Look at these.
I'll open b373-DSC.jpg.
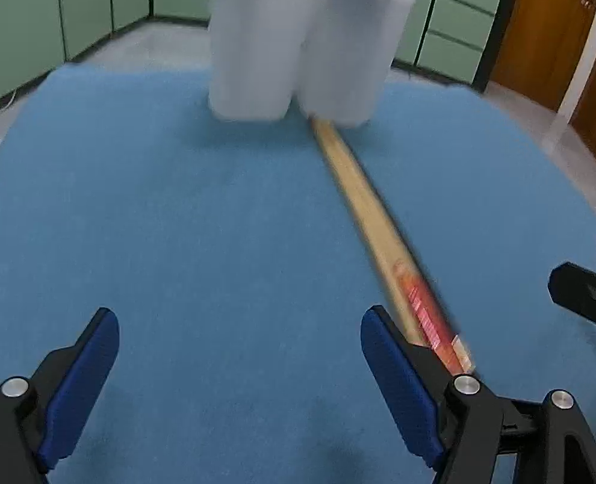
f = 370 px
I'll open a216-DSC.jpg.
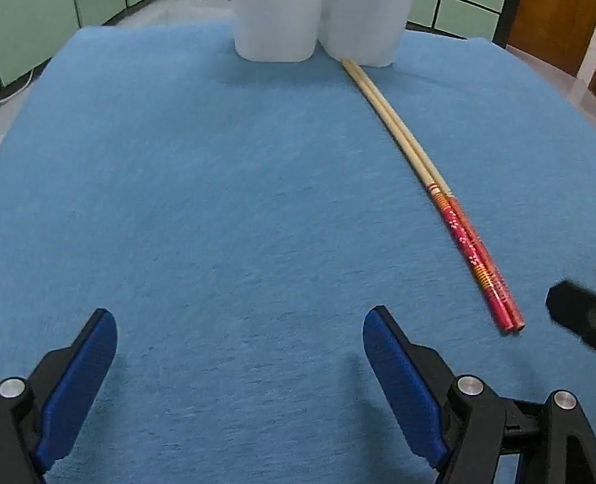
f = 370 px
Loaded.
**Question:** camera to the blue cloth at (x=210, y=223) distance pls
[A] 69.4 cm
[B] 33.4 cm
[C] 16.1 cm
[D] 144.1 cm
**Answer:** [C]

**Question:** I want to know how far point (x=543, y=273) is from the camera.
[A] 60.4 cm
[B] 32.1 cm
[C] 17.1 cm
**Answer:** [C]

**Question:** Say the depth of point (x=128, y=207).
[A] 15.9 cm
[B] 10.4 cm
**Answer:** [A]

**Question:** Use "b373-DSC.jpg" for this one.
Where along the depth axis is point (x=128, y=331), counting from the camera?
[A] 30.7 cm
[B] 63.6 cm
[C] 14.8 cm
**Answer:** [C]

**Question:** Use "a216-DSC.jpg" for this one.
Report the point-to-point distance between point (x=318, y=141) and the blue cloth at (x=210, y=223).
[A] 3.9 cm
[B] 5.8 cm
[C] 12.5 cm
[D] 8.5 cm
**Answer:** [D]

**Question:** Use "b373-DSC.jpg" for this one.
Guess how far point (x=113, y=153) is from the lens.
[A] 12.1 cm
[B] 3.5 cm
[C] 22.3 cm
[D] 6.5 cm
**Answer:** [C]

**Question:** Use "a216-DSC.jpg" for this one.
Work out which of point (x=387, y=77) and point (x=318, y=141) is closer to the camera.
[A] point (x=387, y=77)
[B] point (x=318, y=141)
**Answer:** [B]

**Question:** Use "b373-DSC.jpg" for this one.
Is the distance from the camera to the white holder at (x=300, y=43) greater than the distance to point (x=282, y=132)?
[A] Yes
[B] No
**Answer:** [B]

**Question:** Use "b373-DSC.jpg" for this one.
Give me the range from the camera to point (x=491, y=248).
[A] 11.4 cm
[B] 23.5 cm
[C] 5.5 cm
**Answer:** [B]

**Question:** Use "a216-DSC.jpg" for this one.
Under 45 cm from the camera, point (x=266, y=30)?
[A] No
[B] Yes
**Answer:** [B]

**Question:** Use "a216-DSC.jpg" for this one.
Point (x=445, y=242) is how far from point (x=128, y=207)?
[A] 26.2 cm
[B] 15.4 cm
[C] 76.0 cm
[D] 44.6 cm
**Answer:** [B]

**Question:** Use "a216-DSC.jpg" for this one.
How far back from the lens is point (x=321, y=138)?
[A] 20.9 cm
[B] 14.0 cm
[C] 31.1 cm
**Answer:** [A]

